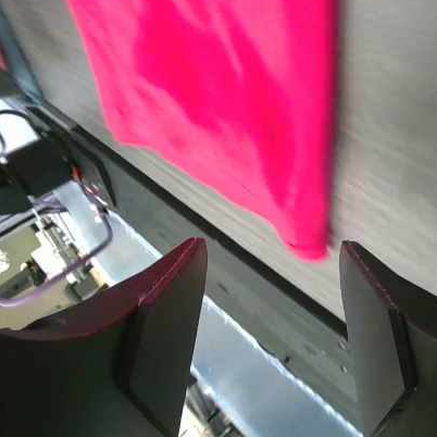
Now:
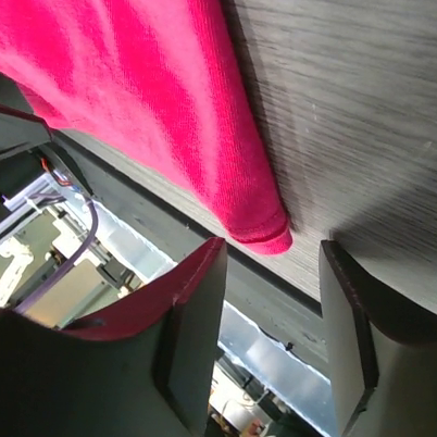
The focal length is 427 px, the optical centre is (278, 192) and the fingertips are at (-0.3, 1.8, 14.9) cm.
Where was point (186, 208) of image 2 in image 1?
[219, 222]
